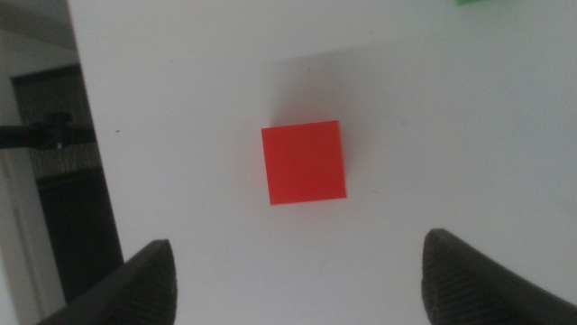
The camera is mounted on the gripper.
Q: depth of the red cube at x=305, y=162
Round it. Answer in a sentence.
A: It's about 25 centimetres away.
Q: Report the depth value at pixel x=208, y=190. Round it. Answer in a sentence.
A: The camera is 31 centimetres from pixel x=208, y=190.
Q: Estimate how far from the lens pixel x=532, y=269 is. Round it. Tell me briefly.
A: Around 30 centimetres.
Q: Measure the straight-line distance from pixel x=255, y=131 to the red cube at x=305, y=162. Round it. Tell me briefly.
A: Roughly 7 centimetres in a straight line.
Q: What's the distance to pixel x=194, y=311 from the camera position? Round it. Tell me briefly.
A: Close to 32 centimetres.
